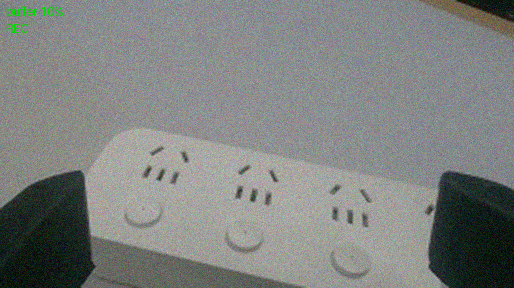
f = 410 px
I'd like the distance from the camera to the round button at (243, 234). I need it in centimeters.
16 centimetres
